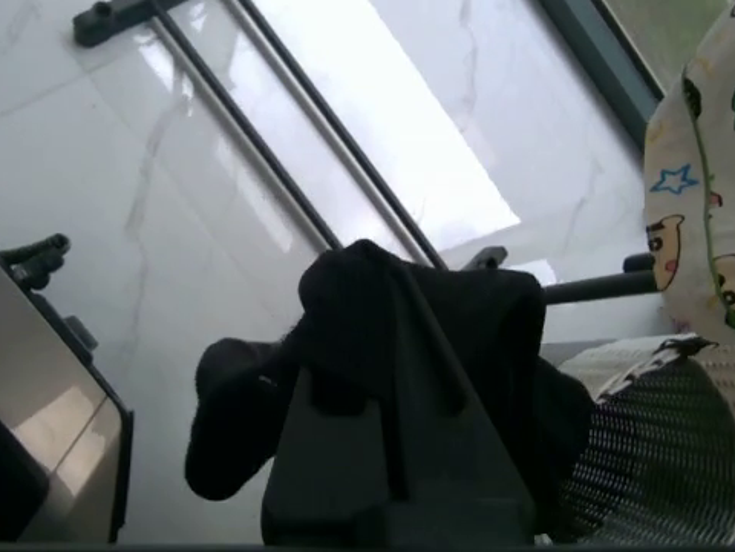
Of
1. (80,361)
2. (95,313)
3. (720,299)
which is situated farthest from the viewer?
(95,313)

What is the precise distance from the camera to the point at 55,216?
67.1 cm

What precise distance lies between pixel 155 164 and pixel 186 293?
20.1 centimetres

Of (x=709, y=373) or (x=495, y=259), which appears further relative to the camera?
(x=495, y=259)

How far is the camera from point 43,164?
67.4 cm

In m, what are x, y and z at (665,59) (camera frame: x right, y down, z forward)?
(0.575, -0.420, 1.015)

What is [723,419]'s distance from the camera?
2.375ft

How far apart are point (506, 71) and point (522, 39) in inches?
3.32

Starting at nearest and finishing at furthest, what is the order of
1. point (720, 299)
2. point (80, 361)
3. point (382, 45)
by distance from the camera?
point (720, 299) < point (80, 361) < point (382, 45)

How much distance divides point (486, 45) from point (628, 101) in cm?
31.4

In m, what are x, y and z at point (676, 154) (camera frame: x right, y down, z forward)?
(0.216, -0.086, 0.369)

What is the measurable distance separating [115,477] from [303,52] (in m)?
0.695

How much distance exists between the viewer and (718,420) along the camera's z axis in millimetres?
729

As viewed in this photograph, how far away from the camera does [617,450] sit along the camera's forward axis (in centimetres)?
84.1

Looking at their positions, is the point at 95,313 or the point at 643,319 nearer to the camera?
the point at 95,313

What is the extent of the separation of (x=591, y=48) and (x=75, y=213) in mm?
990

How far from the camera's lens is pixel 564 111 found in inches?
40.33

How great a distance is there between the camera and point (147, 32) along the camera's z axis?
2.459ft

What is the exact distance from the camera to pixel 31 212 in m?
0.658

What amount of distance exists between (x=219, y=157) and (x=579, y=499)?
798mm

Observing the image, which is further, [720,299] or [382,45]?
[382,45]

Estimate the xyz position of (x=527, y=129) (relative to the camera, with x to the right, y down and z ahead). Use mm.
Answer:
(305, -281, 987)

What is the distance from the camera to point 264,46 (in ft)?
2.667
